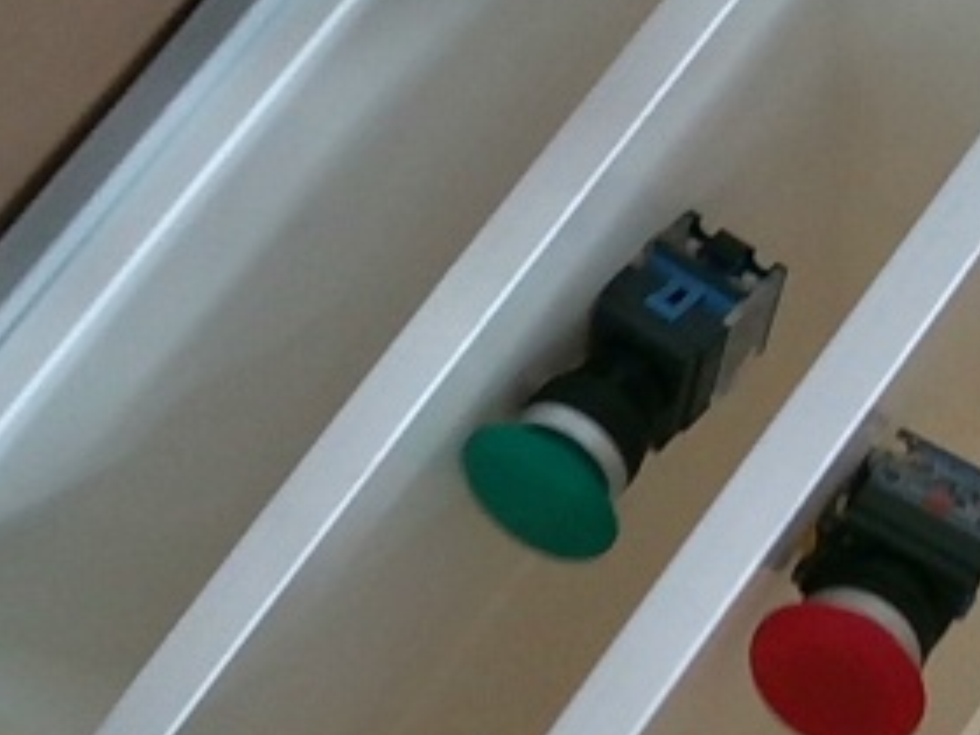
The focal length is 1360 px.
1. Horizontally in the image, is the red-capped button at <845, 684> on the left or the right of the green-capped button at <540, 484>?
right
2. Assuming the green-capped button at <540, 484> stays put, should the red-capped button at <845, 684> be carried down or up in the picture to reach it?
up
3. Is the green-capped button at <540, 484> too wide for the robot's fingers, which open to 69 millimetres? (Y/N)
N.
